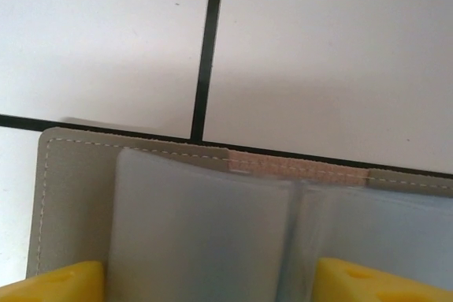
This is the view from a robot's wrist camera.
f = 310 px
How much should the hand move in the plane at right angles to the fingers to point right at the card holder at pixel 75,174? 4.0 centimeters to the left and 2.7 centimeters up to line up with the card holder at pixel 75,174.
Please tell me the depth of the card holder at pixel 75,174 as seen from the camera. About 9.5 centimeters.
